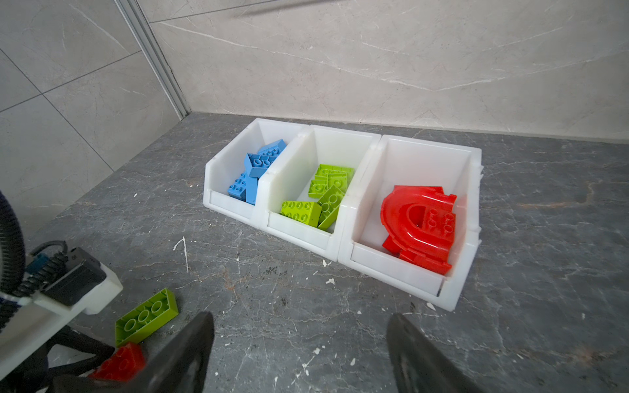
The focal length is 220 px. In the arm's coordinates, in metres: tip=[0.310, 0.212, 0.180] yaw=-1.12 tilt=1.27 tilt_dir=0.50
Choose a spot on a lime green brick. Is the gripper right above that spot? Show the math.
Lime green brick: pixel (330, 199)
Going straight down, the gripper lands at: (327, 385)
Gap right in the picture: about 0.027 m
Gap up in the picture: about 0.193 m
Picture right, in the arm's axes = (cos(yaw), sin(yaw)) = (cos(-1.12), sin(-1.12)) = (0.436, -0.900)
Picture up, in the arm's axes = (-sin(yaw), cos(yaw)) = (0.900, 0.436)
Move = gap right * picture right + gap up * picture up = 0.027 * (0.436, -0.900) + 0.193 * (0.900, 0.436) = (0.185, 0.060) m
Goal = tip + move = (0.310, 0.212) + (0.185, 0.060) = (0.495, 0.272) m
Length of the move = sqrt(0.185^2 + 0.060^2) = 0.194 m
Lined up (within 0.02 m)? 0.194 >= 0.02, so no
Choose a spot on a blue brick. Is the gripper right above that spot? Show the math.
Blue brick: pixel (237, 190)
Going straight down, the gripper lands at: (327, 385)
Gap right in the picture: about -0.131 m
Gap up in the picture: about 0.251 m
Picture right, in the arm's axes = (cos(yaw), sin(yaw)) = (cos(-1.12), sin(-1.12)) = (0.436, -0.900)
Picture up, in the arm's axes = (-sin(yaw), cos(yaw)) = (0.900, 0.436)
Move = gap right * picture right + gap up * picture up = -0.131 * (0.436, -0.900) + 0.251 * (0.900, 0.436) = (0.169, 0.227) m
Goal = tip + move = (0.310, 0.212) + (0.169, 0.227) = (0.479, 0.439) m
Length of the move = sqrt(0.169^2 + 0.227^2) = 0.283 m
Lined up (within 0.02 m)? 0.283 >= 0.02, so no
